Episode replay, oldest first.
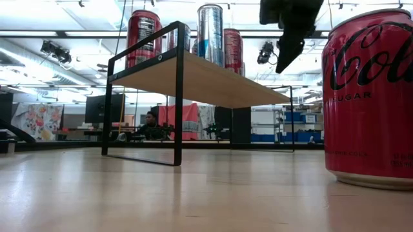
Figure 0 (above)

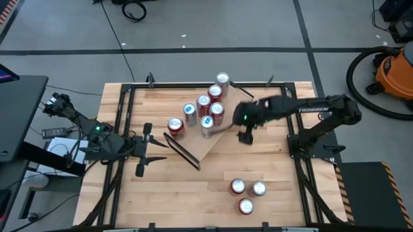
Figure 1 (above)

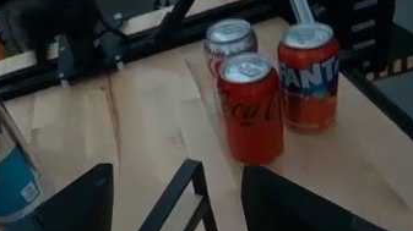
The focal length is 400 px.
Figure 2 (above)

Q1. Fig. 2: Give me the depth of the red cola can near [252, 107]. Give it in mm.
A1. 421 millimetres

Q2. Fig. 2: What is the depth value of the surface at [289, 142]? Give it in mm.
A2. 504 millimetres

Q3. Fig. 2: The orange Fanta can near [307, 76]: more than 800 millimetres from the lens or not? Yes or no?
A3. no

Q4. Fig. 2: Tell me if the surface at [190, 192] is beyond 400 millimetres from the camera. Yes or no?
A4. no

